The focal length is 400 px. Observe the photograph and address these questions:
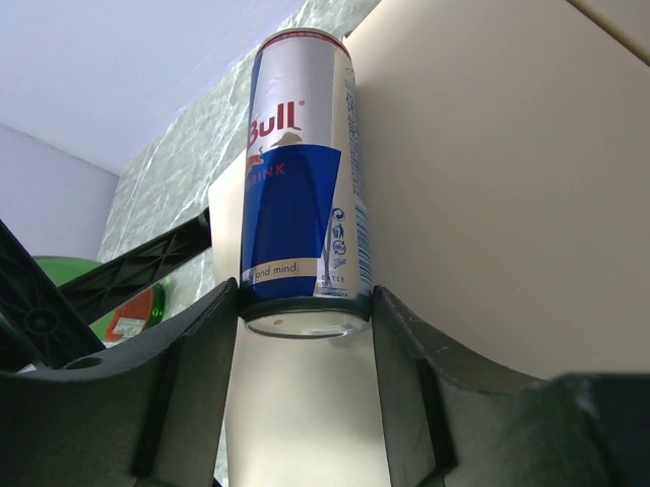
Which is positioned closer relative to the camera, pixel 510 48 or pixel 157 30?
pixel 510 48

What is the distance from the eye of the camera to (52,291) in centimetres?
19.3

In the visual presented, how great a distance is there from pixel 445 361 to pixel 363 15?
10.76 inches

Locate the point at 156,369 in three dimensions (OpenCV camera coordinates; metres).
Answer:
(-0.030, 0.022, 0.071)

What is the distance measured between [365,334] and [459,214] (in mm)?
74

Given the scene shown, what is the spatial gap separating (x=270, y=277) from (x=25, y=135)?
68.1 cm

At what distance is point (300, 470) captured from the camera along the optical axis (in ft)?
0.536

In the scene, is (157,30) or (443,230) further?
(157,30)

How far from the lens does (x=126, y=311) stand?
0.341 m

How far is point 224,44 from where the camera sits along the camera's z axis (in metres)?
0.410

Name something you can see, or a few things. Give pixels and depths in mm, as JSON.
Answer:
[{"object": "shelf", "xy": [508, 203], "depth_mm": 136}, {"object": "slim silver-and-blue can", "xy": [300, 172], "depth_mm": 142}]

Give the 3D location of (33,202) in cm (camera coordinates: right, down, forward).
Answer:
(-44.2, -6.7, 59.8)

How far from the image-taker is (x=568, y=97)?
13.2 cm

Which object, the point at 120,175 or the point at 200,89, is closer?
the point at 200,89

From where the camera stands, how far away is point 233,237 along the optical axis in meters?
0.256

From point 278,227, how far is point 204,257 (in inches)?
8.85

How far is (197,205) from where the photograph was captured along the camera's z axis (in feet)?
1.265

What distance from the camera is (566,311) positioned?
113 millimetres
